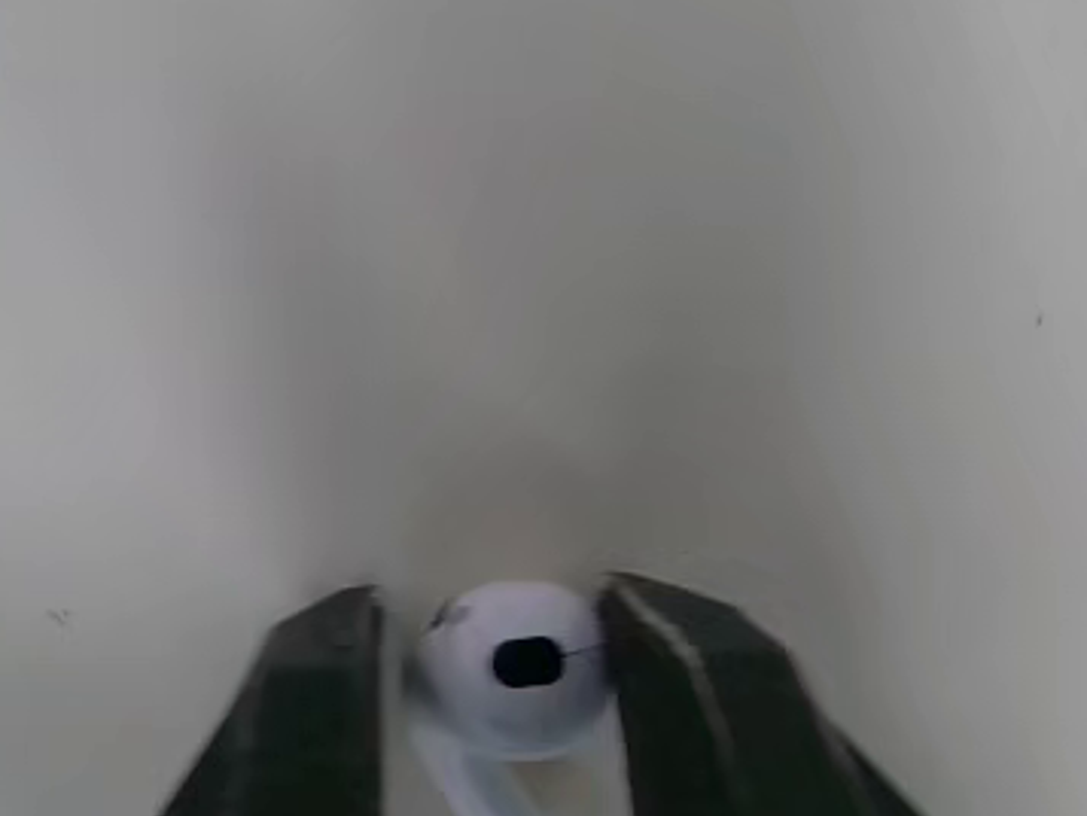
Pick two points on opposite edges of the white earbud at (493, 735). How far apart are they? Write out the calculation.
Actual size ≈ 1.4 cm
Edges: (412, 727), (582, 745)
Size in pixels = √((582 − 412)² + (745 − 727)²) = 171 px
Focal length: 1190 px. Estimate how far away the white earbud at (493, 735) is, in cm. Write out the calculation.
Depth = focal length × actual size / size in pixels = 1190 × 1.4 / 171 = 9.7 cm
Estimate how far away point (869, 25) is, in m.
0.09
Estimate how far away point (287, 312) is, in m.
0.09
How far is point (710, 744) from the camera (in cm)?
7.1
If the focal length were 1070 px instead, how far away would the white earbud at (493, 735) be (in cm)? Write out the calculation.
Depth = focal length × actual size / size in pixels = 1070 × 1.4 / 171 = 8.8 cm
